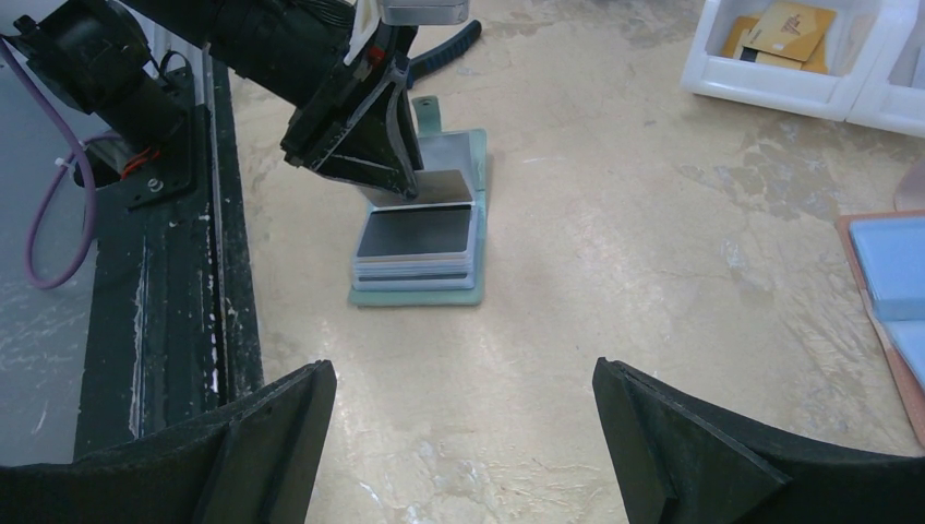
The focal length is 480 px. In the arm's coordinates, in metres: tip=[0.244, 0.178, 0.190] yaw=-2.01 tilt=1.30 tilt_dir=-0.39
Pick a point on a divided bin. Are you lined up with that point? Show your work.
Divided bin: at (749, 90)
Spot straight below the gripper: (513, 474)
Error right in the image ≈ 0.205 m
Error up in the image ≈ 0.263 m
Image right, in the arm's axes = (cos(yaw), sin(yaw)) = (cos(-2.01), sin(-2.01)) = (-0.425, -0.905)
Image up, in the arm's axes = (-sin(yaw), cos(yaw)) = (0.905, -0.425)
Move = error right · image right + error up · image up = 0.205 · (-0.425, -0.905) + 0.263 · (0.905, -0.425) = (0.151, -0.297) m
Target = tip + move = (0.244, 0.178) + (0.151, -0.297) = (0.395, -0.119) m
Distance to move = √(0.151² + (-0.297)²) = 0.333 m
Lined up (within 0.02 m)? 0.333 ≥ 0.02, so no
